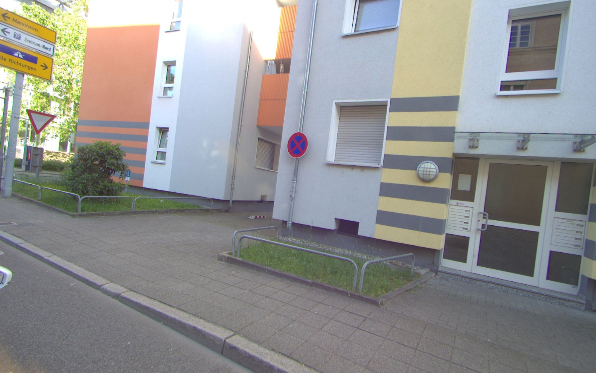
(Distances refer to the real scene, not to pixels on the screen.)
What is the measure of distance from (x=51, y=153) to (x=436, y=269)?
4626 centimetres

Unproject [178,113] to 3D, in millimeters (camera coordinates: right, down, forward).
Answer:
(-5122, -3321, 12991)

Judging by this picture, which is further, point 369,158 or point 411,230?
point 369,158

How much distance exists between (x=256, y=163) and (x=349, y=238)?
829 cm

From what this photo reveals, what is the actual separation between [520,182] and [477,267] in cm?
248

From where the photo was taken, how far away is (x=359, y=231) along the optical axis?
6.46 metres

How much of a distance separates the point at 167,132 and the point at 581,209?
46.4 ft

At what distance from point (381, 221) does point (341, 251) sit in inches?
42.3

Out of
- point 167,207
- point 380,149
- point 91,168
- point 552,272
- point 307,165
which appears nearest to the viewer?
point 552,272

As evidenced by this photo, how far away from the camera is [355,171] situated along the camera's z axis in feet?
21.6

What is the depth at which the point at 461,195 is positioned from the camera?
235 inches

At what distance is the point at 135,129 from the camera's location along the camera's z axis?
1411 centimetres

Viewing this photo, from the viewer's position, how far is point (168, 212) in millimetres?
10132

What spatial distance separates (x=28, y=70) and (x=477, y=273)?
526 inches

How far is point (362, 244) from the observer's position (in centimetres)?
661

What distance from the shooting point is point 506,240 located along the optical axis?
5.54m

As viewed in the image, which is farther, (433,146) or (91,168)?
(91,168)

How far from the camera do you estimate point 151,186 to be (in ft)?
44.5

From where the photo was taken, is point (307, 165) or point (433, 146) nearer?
point (433, 146)

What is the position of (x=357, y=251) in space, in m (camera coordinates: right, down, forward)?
(1.22, 1.15, 6.46)

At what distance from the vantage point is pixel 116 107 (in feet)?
48.3

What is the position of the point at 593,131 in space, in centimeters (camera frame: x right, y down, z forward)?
(454, -94, 473)

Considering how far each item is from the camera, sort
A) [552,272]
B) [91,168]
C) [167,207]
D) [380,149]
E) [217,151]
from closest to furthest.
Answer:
[552,272]
[380,149]
[91,168]
[167,207]
[217,151]
